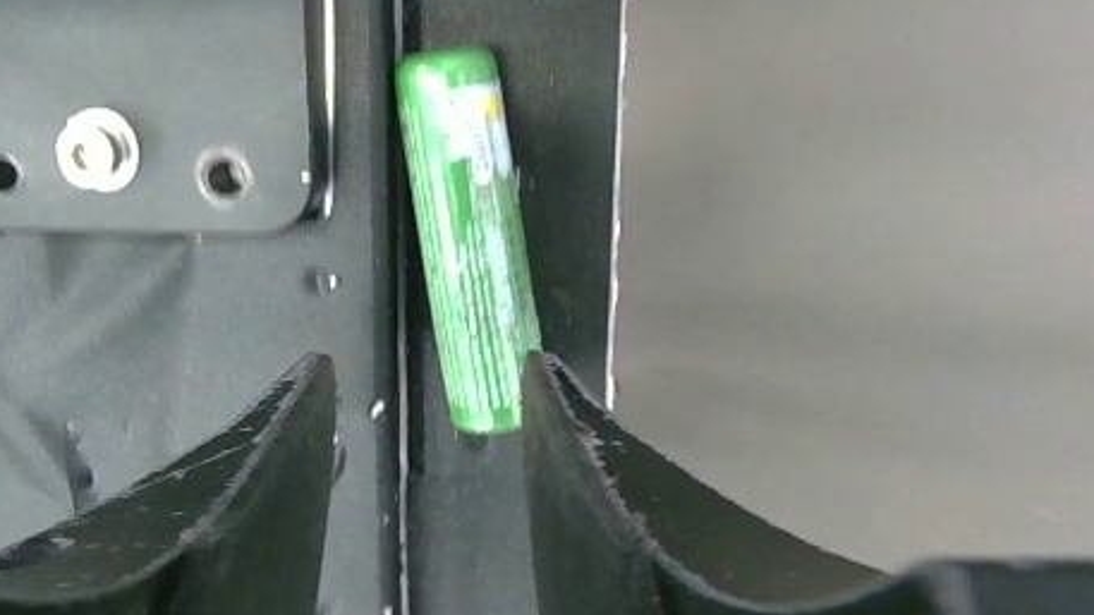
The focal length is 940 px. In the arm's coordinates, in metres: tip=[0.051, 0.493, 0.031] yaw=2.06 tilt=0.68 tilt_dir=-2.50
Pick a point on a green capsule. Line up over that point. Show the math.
Green capsule: pixel (463, 180)
Going straight down, the gripper lands at: (439, 339)
Error right in the picture ≈ 0.003 m
Error up in the picture ≈ 0.029 m
Picture right, in the arm's axes = (cos(yaw), sin(yaw)) = (cos(2.06), sin(2.06)) = (-0.470, 0.883)
Picture up, in the arm's axes = (-sin(yaw), cos(yaw)) = (-0.883, -0.470)
Move = error right × picture right + error up × picture up = 0.003 × (-0.470, 0.883) + 0.029 × (-0.883, -0.470) = (-0.027, -0.011) m
Goal = tip + move = (0.051, 0.493) + (-0.027, -0.011) = (0.024, 0.482) m
Length of the move = √((-0.027)² + (-0.011)²) = 0.029 m
Lined up before moving (within 0.02 m)? 0.029 ≥ 0.02, so no
